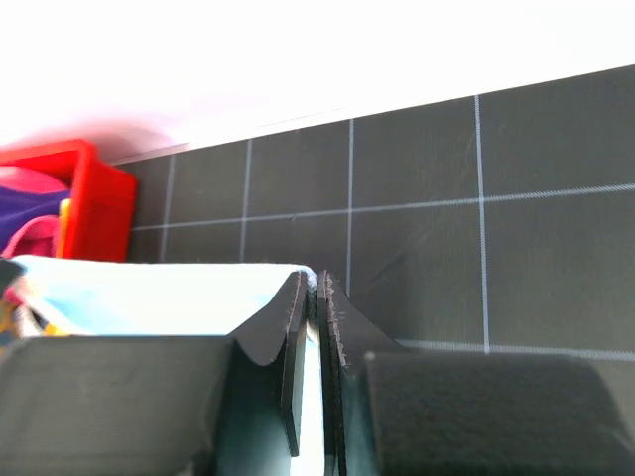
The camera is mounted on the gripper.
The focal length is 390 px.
The spot at [94, 136] nearer to the lens than the spot at [317, 88]? Return JSON. -> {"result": false}
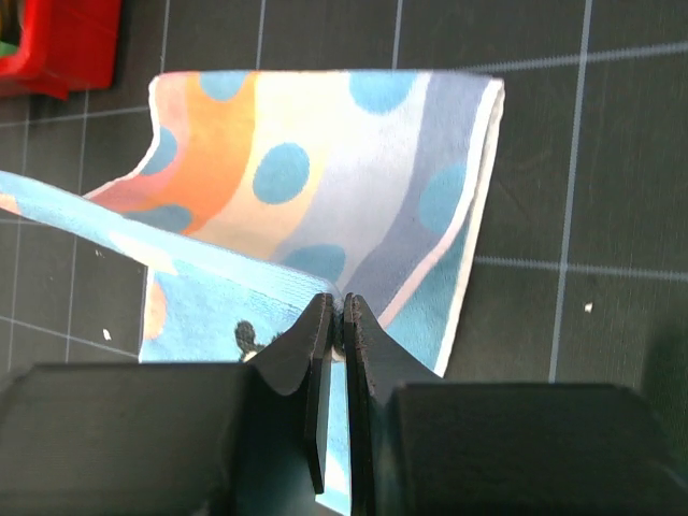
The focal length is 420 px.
The spot at [581, 269] nearer to the lens than the spot at [306, 126]? Return JSON. -> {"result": true}
